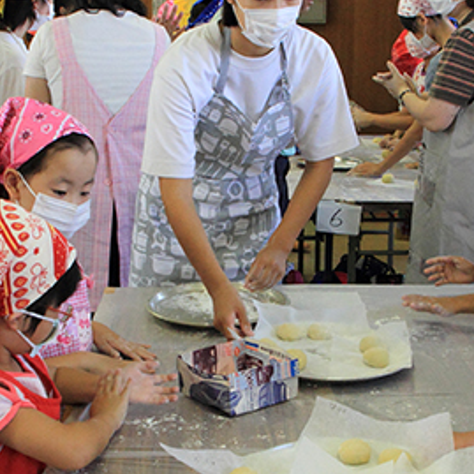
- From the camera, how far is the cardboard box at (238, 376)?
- 140.2 cm
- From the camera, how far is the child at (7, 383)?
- 130.6 cm
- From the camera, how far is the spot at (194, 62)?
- 188.4 cm
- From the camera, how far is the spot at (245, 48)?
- 191.9 cm
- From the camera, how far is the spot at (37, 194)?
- 168.1 cm
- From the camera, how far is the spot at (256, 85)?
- 196.7 cm
